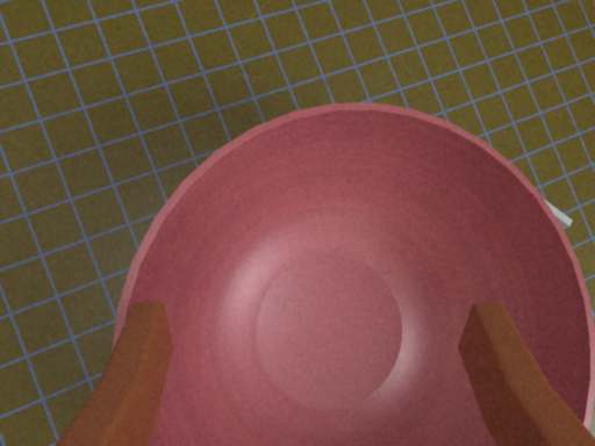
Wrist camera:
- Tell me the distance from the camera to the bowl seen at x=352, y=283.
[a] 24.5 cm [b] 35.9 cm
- [a]
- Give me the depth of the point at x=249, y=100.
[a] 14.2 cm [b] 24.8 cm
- [b]
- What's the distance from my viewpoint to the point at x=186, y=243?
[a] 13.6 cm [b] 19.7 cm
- [b]
